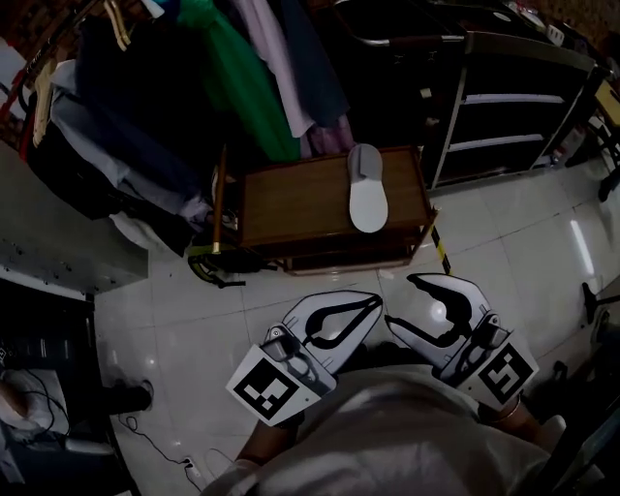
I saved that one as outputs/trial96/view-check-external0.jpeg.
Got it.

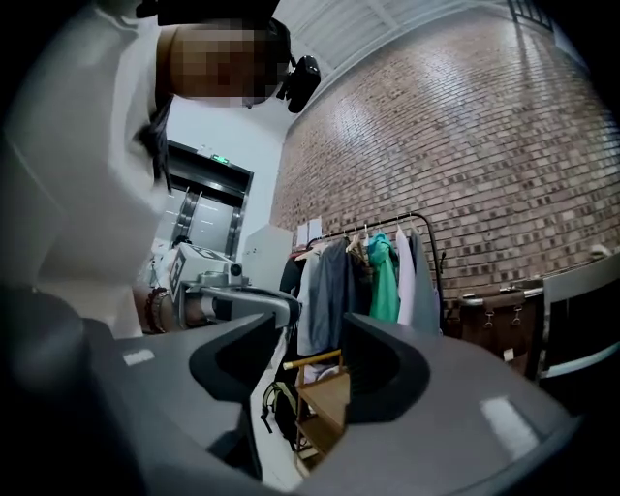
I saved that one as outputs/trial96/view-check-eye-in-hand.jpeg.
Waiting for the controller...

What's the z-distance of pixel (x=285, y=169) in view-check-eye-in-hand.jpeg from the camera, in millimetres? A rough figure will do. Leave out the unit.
2525
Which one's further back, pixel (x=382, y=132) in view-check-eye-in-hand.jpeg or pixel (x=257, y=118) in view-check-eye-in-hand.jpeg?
pixel (x=257, y=118) in view-check-eye-in-hand.jpeg
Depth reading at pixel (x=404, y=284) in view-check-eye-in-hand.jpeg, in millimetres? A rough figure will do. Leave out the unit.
522
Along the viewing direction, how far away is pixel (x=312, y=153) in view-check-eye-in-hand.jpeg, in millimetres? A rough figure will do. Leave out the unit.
1948
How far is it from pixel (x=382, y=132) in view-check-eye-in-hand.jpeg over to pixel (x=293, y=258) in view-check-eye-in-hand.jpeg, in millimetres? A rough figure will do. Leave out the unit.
1452
